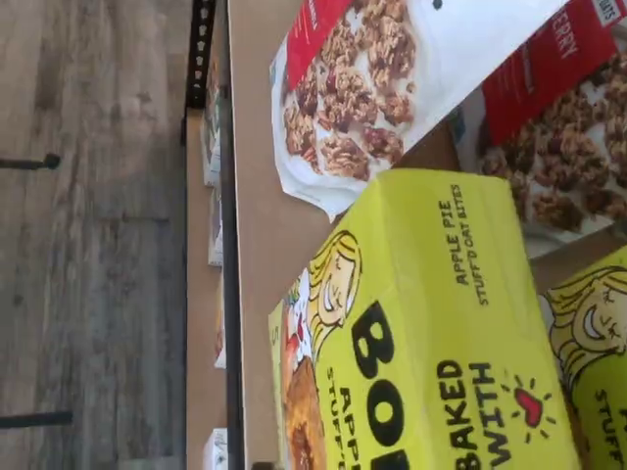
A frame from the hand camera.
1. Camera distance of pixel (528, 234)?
14 inches.
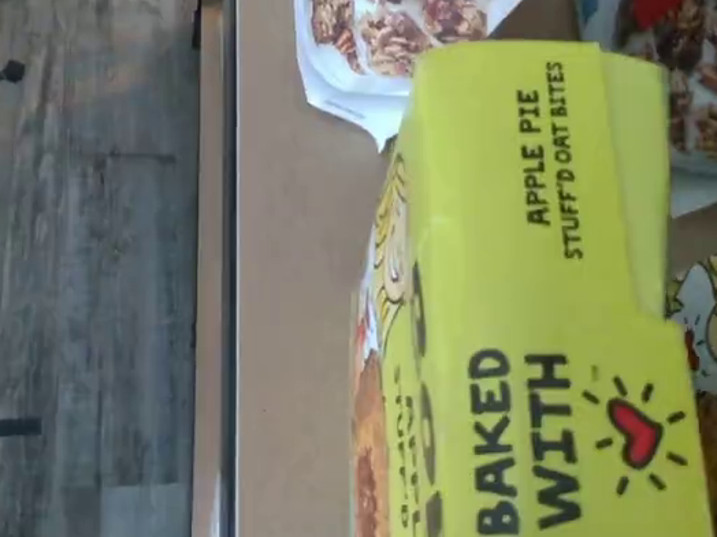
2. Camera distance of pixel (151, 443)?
38 inches.
